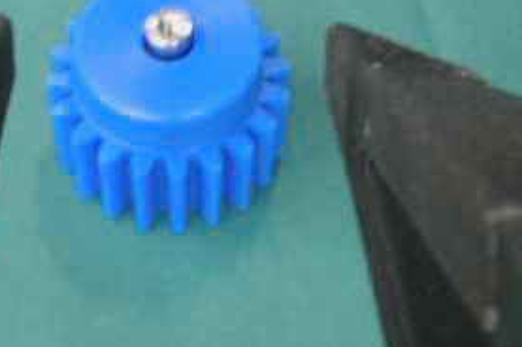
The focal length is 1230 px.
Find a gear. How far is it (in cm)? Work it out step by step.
Pixel: (168, 95)
Endpoints: (49, 100), (289, 100)
Span in pixels = 289 - 49 = 240 px
Actual span: about 6.3 cm
Distance = focal length * actual span / span in pixels = 1230 * 6.3 / 240 = 32.3 cm
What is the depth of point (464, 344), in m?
0.11
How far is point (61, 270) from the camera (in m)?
0.32
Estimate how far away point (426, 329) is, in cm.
12.7
